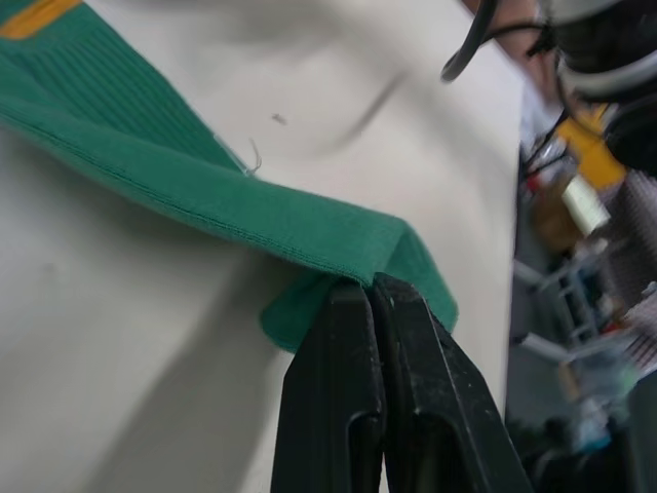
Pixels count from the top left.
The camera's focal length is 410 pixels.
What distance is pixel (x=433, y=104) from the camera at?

Roughly 11.0in.

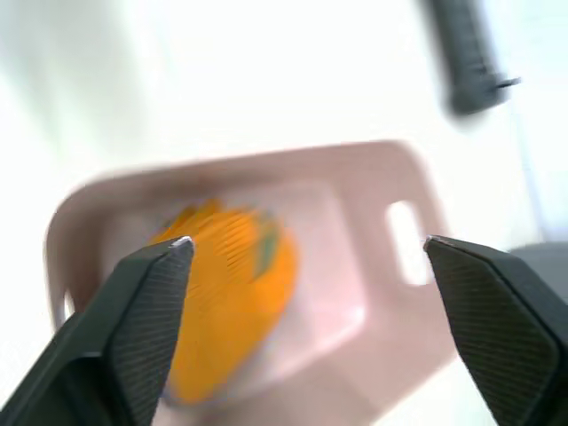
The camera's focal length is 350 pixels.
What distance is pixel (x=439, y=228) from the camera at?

Roughly 10.4in.

